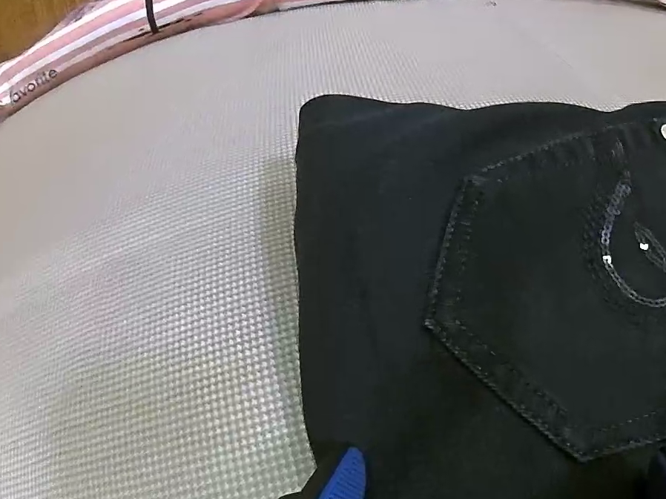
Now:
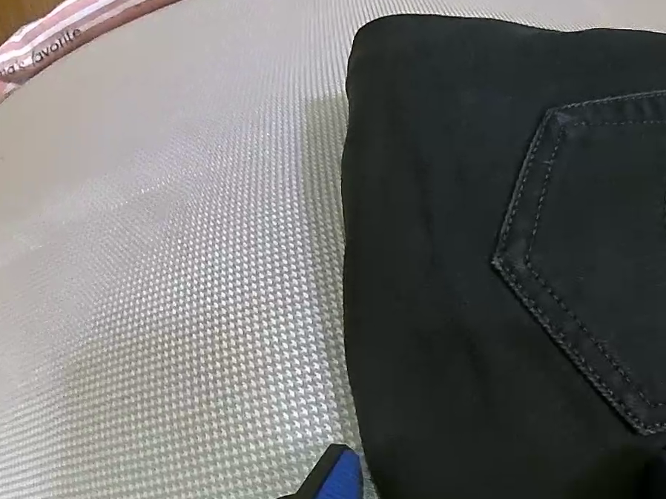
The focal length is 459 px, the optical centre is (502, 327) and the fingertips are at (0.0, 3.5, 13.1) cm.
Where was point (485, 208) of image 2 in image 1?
[413, 274]
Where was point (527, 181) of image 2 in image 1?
[450, 245]
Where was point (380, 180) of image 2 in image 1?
[317, 257]
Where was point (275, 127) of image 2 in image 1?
[240, 187]
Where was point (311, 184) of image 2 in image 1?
[271, 246]
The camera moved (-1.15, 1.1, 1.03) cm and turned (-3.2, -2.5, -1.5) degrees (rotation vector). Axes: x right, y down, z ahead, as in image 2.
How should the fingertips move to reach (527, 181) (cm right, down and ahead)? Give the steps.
Match in image 1: (450, 245)
Lens distortion: too large to triangulate
Depth by eye ≈ 13.6 cm
Right of the camera ≈ 0.8 cm
Down from the camera ≈ -4.5 cm
Offset = (right, down, depth) - fingertips = (0.8, -4.5, 13.6) - (0.0, 3.5, 13.1) = (0.8, -8.0, 0.5) cm
Is that point where the fingertips would close? no
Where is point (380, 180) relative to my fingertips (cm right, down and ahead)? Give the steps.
Match in image 1: (317, 257)
Lens distortion: too large to triangulate
Depth by eye ≈ 13.7 cm
Right of the camera ≈ -3.9 cm
Down from the camera ≈ -4.7 cm
Offset = (right, down, depth) - fingertips = (-3.9, -4.7, 13.7) - (0.0, 3.5, 13.1) = (-3.9, -8.2, 0.6) cm
Is that point where the fingertips would close? no
